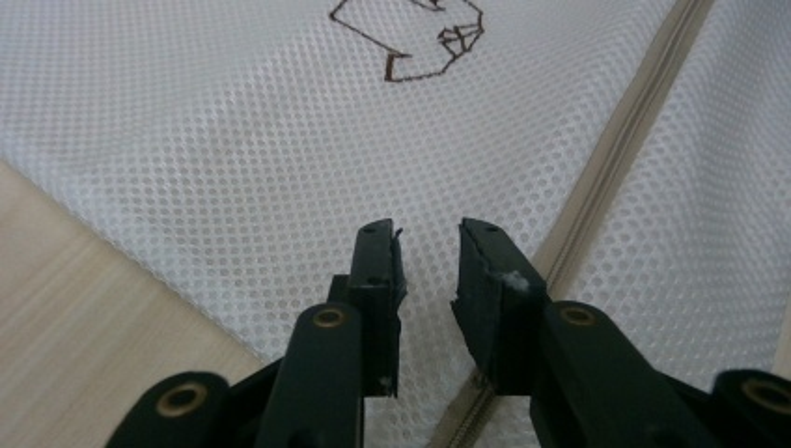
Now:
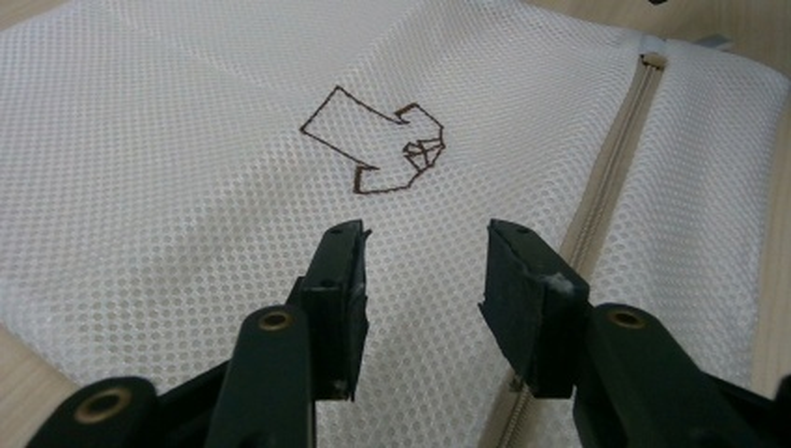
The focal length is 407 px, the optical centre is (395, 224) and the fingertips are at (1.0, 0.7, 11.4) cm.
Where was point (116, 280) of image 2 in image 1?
[151, 159]
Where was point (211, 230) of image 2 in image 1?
[241, 114]
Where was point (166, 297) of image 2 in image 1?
[200, 177]
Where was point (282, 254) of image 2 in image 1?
[312, 142]
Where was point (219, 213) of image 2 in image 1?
[248, 98]
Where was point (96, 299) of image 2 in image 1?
[132, 174]
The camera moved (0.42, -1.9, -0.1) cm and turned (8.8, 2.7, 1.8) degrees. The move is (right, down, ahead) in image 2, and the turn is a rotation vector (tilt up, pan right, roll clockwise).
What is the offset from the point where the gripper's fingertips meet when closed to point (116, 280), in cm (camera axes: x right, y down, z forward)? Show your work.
In image 1: (151, 159)
Lens distortion: small
Without the rotation = (151, 159) rotated by (-8.8, -2.7, -1.8) degrees = (126, 229)
Disparity in y = 229 - 280 = -51 px
Pixels from centre = 229 - 224 = 5 px
Depth = (focal length * move down - pixels from centre * move ahead) / disparity = (407 * (-1.9) - 5 * (-0.1)) / (-51) = (-773.3 - (-0.5)) / (-51) = -772.8 / (-51) = 15.2 cm
Right of the camera ≈ -10.6 cm
Down from the camera ≈ 2.1 cm
Offset = (right, down, depth) - fingertips = (-10.6, 2.1, 15.2) - (1.0, 0.7, 11.4) = (-11.6, 1.4, 3.8) cm
Between the fingers? no
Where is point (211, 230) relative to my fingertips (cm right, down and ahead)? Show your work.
In image 1: (241, 114)
Lens distortion: small
Without the rotation = (241, 114) rotated by (-8.8, -2.7, -1.8) degrees = (221, 183)
Disparity in y = 183 - 230 = -47 px
Pixels from centre = 183 - 224 = -41 px
Depth = (focal length * move down - pixels from centre * move ahead) / disparity = (407 * (-1.9) - (-41) * (-0.1)) / (-47) = (-773.3 - 4.1) / (-47) = -777.4 / (-47) = 16.5 cm
Right of the camera = (x - centre x) * depth / focal length = (211 - 395) * 16.5 / 407 = -7.5 cm
Down from the camera = (y - centre y) * depth / focal length = (230 - 224) * 16.5 / 407 = 0.2 cm
Offset = (right, down, depth) - fingertips = (-7.5, 0.2, 16.5) - (1.0, 0.7, 11.4) = (-8.5, -0.5, 5.1) cm
Between the fingers? no
